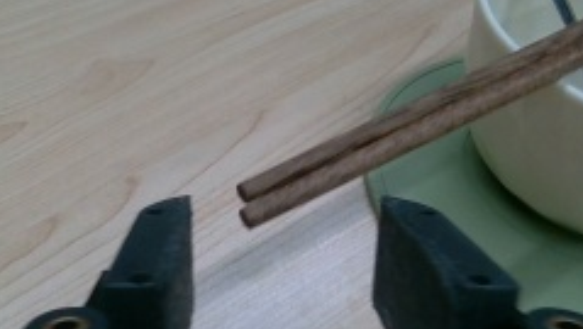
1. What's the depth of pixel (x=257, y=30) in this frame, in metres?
Around 0.279 metres.
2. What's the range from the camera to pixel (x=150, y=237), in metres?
0.088 metres.
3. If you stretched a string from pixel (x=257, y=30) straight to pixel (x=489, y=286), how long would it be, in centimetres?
About 22.6 centimetres, straight-line.
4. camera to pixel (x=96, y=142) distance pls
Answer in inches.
8.5 inches, roughly.
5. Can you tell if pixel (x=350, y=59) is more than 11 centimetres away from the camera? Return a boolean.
true
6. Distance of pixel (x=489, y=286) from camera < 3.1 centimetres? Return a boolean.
false
